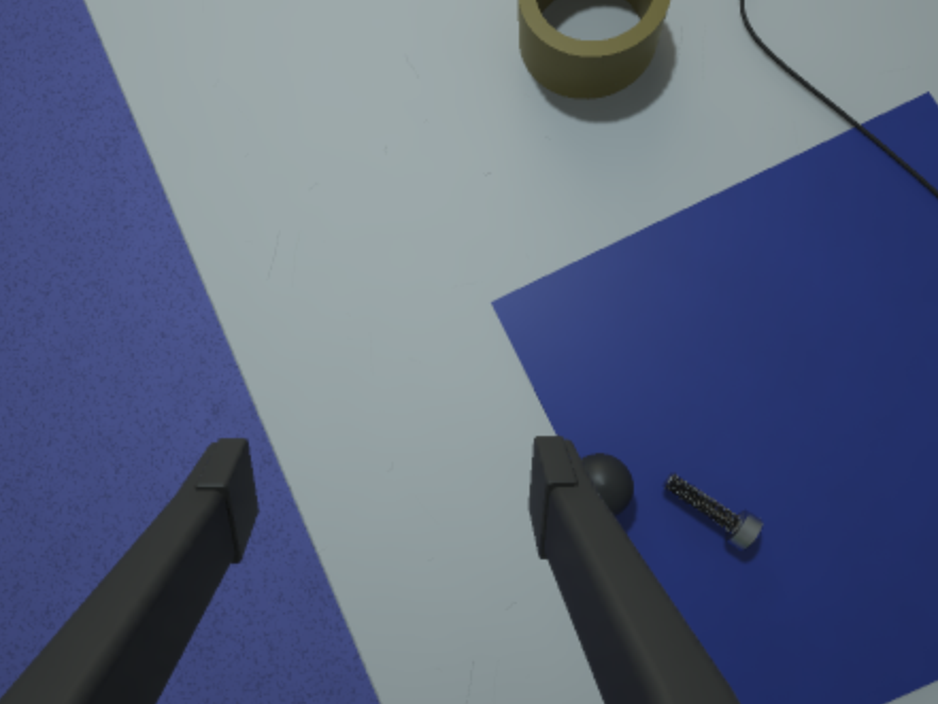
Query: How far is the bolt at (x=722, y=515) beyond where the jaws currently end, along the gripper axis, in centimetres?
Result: approximately 16.2 centimetres
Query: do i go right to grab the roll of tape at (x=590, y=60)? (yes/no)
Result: yes
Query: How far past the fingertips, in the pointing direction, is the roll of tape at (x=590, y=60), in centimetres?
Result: approximately 31.9 centimetres
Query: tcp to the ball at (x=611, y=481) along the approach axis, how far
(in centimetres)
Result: approximately 16.3 centimetres
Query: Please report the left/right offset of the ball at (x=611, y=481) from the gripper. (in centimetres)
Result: right 11.5 centimetres
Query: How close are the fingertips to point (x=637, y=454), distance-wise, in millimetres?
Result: approximately 281 millimetres
